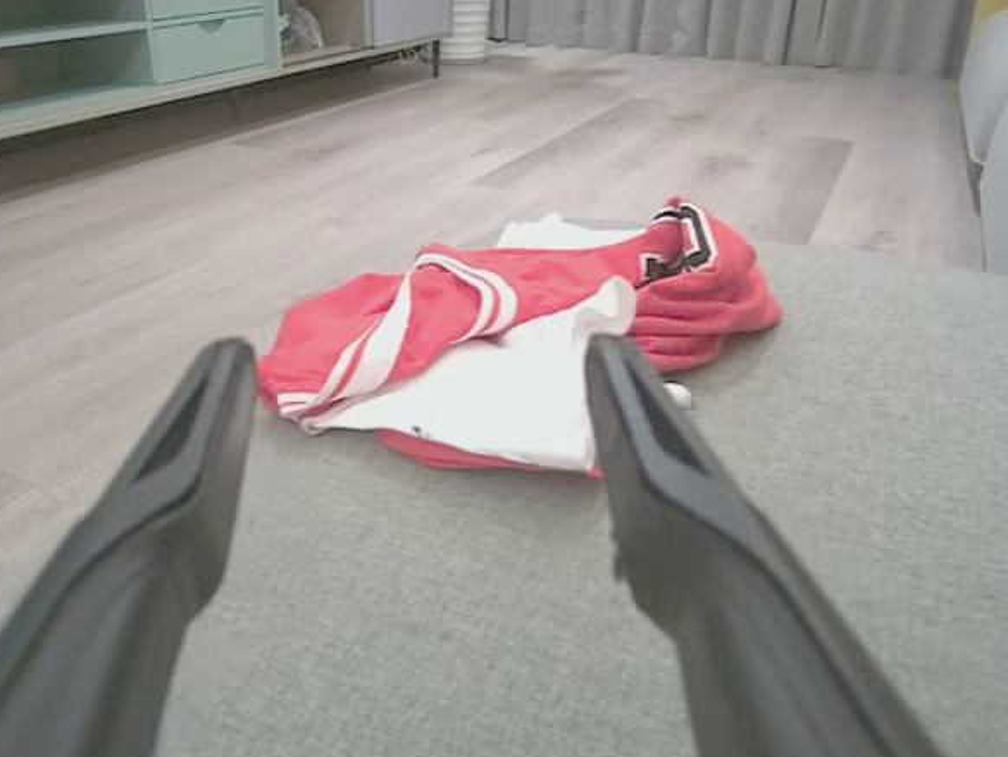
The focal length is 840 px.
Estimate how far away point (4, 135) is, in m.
1.70
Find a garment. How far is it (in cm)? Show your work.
Pixel: (426, 356)
Edges: (284, 414), (771, 295)
Size in pixels = √((771 − 284)² + (414 − 295)²) = 501 px
Real size ≈ 22.0 cm
Depth = focal length × real size / size in pixels = 840 × 22.0 / 501 = 36.9 cm
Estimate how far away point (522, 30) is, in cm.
400.6
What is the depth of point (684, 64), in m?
3.46
